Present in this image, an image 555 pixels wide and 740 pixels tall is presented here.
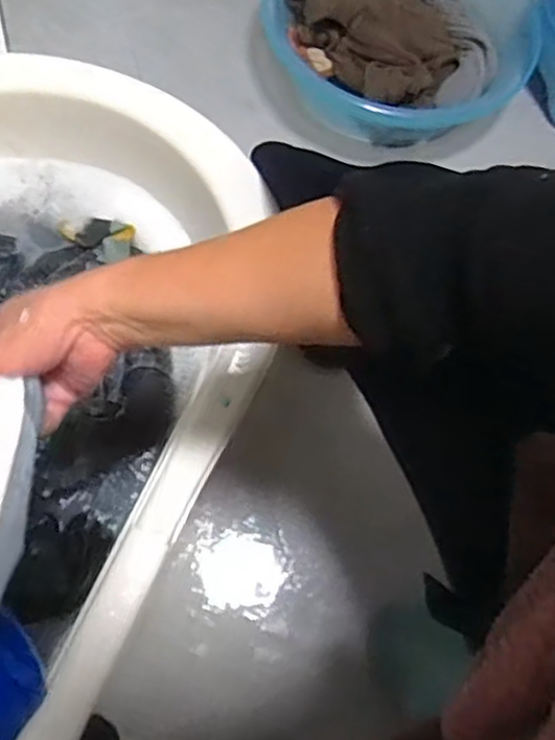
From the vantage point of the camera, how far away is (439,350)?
0.400 meters

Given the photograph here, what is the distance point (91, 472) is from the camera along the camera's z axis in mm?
742

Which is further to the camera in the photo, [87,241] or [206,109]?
[206,109]

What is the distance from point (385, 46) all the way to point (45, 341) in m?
0.754

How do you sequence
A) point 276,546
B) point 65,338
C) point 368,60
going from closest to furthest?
point 65,338, point 276,546, point 368,60

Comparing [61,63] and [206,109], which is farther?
[206,109]

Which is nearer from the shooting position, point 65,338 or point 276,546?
point 65,338

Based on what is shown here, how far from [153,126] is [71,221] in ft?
0.488

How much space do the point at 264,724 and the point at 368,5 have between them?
2.844ft

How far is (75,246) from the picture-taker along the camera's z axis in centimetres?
81.1

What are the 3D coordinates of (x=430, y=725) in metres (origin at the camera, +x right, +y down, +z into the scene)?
(0.079, 0.186, 0.459)

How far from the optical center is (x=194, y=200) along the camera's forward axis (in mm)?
790

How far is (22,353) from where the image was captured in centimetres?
44.1

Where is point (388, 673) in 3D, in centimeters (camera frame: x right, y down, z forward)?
(10.7, 29.8, 84.9)

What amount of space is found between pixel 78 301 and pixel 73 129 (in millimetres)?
432

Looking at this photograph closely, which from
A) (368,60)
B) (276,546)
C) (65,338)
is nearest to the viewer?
(65,338)

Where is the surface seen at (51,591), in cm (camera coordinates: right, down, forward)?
(-20.5, 18.9, 69.4)

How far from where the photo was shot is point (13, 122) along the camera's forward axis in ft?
2.547

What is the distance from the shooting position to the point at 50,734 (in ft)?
1.859

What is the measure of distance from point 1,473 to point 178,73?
32.09 inches

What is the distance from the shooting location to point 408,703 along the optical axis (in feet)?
2.765

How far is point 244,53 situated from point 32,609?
2.534 ft

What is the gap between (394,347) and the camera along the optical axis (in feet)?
1.329
